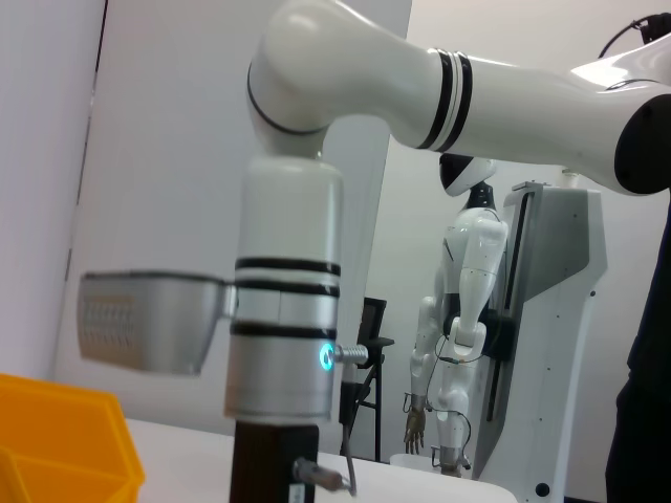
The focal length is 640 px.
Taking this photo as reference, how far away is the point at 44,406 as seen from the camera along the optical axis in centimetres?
50.3

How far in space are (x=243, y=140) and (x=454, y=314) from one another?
1.29 metres

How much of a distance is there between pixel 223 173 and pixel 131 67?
0.608ft

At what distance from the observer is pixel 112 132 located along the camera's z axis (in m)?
0.85

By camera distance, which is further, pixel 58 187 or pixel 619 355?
pixel 619 355

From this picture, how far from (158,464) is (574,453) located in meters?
2.59

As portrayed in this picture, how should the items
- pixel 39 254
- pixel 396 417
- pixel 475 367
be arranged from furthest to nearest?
pixel 396 417 > pixel 475 367 > pixel 39 254

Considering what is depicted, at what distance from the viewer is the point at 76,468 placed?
0.50 m

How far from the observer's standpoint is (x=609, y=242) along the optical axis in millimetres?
2826

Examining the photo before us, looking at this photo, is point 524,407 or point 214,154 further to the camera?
point 524,407

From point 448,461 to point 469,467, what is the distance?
0.498 feet

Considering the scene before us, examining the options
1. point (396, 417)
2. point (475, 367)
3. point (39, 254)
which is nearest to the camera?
point (39, 254)

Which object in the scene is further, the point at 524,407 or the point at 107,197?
the point at 524,407

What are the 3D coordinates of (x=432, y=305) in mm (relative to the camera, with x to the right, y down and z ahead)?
(370, 183, 2273)

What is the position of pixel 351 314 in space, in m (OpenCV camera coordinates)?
(0.030, 0.080, 0.836)

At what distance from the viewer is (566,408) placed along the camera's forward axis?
6.483ft

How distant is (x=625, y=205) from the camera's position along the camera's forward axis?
2.82 m

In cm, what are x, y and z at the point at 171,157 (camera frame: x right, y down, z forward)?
(-20.8, -12.8, 84.8)

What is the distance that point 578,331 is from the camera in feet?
6.42

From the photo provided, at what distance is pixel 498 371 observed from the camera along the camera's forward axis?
2.02 metres

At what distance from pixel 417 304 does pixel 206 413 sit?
2019 mm

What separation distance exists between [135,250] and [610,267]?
2.48 metres

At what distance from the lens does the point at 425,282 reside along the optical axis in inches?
109.80
